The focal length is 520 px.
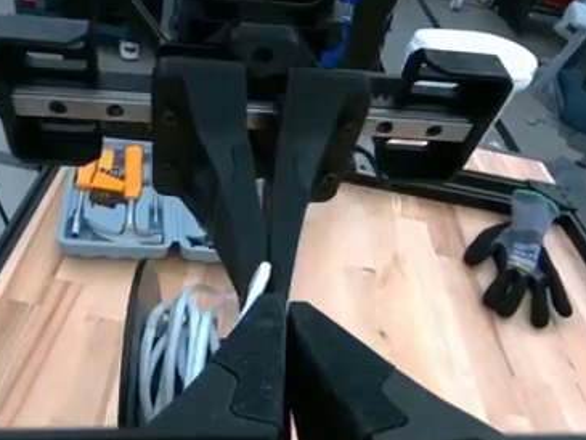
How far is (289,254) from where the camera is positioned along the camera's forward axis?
0.486 feet

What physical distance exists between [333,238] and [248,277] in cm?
51.9

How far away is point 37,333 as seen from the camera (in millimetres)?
451

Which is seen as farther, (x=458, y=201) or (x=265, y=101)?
(x=458, y=201)

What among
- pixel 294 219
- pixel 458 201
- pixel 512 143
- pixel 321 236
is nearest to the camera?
pixel 294 219

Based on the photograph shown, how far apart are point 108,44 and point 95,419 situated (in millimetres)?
2338

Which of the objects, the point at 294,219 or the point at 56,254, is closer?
the point at 294,219

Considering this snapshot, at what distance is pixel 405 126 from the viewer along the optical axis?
0.201 metres

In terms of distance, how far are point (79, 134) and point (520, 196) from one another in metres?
0.689

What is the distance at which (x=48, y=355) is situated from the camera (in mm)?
438

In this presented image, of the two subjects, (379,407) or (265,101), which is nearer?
(379,407)

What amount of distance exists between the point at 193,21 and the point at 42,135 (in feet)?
0.237

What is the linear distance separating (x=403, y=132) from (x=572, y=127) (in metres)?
2.036

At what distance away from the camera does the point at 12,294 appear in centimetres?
47.4

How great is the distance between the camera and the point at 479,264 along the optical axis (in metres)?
0.693

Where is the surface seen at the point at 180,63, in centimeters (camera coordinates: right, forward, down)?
(-3.5, 15.9, -4.8)

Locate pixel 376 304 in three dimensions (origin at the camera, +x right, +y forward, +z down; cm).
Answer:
(9.1, 59.3, 9.5)

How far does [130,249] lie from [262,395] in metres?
0.499

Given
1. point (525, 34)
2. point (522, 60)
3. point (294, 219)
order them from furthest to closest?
point (525, 34)
point (522, 60)
point (294, 219)

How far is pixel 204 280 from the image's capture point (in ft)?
1.812

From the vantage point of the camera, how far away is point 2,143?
1.770m

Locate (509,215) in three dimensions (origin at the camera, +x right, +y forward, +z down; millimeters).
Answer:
(314, 797, -5)

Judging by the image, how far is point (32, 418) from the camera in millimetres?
394
